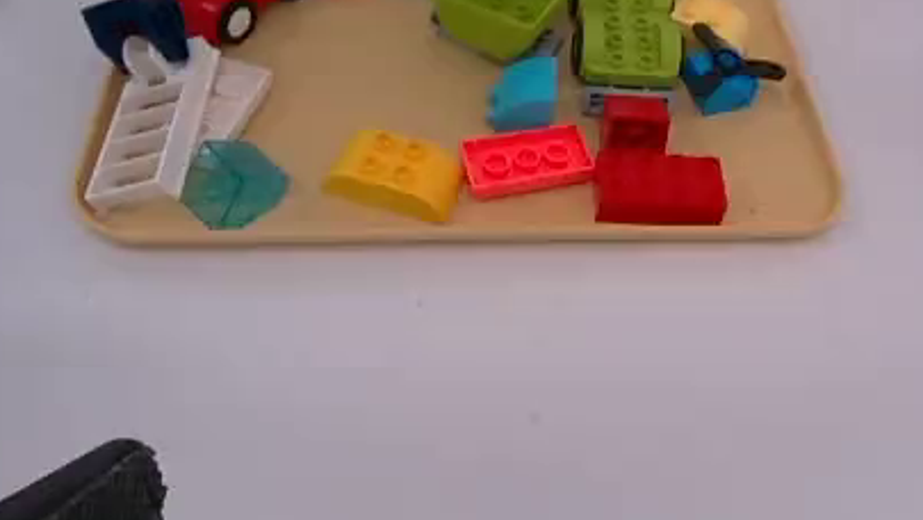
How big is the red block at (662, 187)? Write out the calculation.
True span ≈ 6.4 cm
Edge pixels: (597, 185), (725, 190)
Apparent span = √((725 − 597)² + (190 − 185)²) = 128 px
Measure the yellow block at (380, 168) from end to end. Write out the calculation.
True span ≈ 5.7 cm
Edge pixels: (339, 157), (456, 188)
Apparent span = √((456 − 339)² + (188 − 157)²) = 121 px
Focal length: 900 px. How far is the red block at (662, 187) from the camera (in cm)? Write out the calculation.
Distance = focal length × true span ÷ apparent span = 900 × 6.4 ÷ 128 = 45.0 cm
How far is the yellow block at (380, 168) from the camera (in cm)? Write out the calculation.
Distance = focal length × true span ÷ apparent span = 900 × 5.7 ÷ 121 = 42.4 cm
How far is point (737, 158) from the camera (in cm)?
48.9
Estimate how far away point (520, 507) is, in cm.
35.5
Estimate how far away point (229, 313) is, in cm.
39.3
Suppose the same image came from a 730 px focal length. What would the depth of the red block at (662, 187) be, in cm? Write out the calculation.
Distance = focal length × true span ÷ apparent span = 730 × 6.4 ÷ 128 = 36.5 cm
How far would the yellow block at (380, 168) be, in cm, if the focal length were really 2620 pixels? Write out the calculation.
Distance = focal length × true span ÷ apparent span = 2620 × 5.7 ÷ 121 = 123.4 cm
